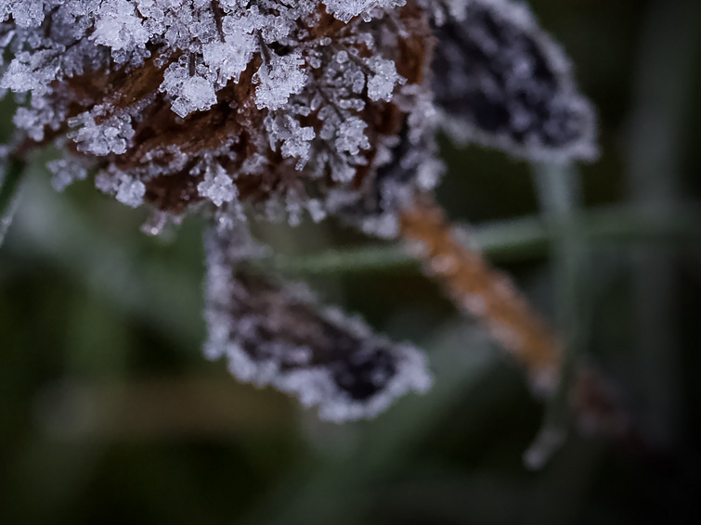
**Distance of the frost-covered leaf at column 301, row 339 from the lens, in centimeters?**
4.0

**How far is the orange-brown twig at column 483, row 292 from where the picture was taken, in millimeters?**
44

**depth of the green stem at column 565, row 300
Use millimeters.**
52

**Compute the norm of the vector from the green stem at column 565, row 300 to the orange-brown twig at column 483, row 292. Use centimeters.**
0.9

